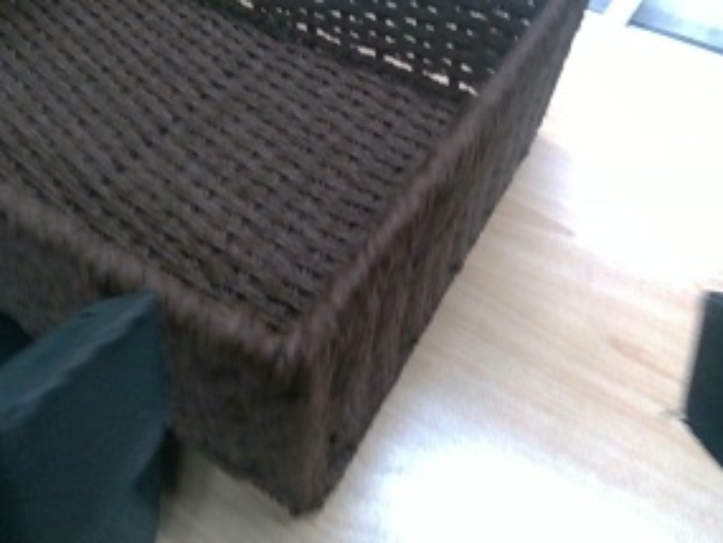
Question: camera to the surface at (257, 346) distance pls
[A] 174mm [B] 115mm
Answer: [B]

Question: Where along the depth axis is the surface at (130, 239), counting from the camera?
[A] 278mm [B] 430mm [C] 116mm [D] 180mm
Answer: [A]

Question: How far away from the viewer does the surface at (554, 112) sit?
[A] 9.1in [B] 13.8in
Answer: [B]

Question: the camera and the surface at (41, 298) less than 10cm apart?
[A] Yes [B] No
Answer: [B]

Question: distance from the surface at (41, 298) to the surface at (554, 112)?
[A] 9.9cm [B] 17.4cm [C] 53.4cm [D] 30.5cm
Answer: [D]

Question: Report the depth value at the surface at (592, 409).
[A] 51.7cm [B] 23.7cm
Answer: [B]

